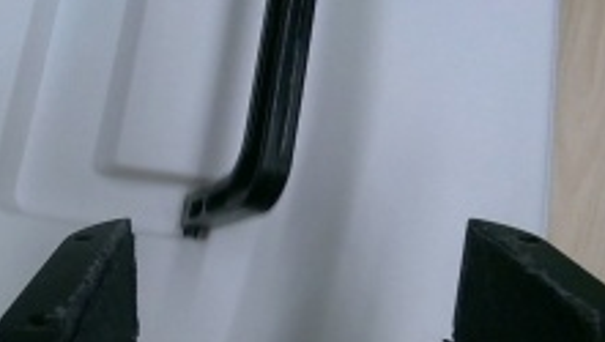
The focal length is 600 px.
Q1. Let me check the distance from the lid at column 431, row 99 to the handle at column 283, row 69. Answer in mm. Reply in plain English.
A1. 51 mm

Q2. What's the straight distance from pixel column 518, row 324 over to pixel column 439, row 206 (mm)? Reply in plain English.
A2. Looks like 64 mm.

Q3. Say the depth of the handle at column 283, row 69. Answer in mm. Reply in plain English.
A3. The depth is 120 mm.

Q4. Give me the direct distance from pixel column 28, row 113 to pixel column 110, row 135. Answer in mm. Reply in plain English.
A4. About 25 mm.

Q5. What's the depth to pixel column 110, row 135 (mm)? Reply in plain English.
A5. Its depth is about 157 mm.

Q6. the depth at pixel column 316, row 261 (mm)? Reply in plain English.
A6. 145 mm from the camera.

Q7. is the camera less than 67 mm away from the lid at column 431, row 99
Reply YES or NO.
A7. NO

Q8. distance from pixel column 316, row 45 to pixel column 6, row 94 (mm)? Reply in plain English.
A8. Looks like 84 mm.

